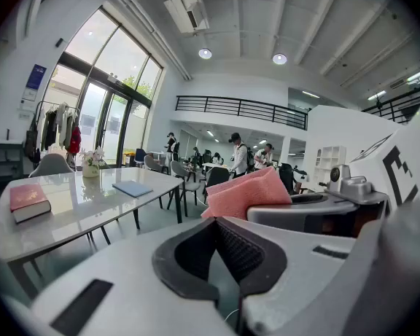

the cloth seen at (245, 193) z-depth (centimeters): 11
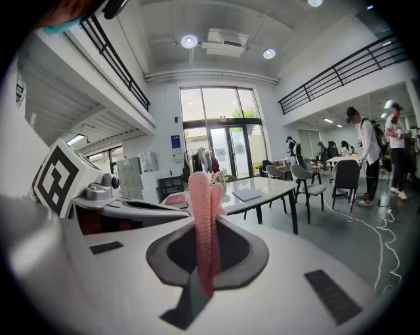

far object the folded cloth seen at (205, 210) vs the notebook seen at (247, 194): notebook
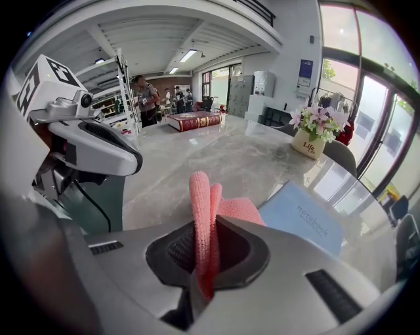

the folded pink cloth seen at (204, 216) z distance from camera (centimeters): 8
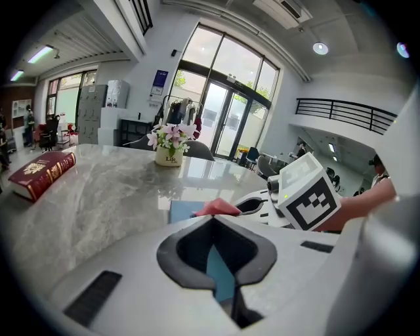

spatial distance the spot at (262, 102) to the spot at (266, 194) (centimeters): 426
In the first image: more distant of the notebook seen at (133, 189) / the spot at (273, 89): spot at (273, 89)
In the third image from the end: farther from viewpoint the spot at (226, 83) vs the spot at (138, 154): spot at (226, 83)
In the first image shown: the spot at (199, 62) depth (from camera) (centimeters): 424
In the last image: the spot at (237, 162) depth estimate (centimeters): 354
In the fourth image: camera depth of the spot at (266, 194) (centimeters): 17
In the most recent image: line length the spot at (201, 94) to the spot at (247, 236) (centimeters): 340
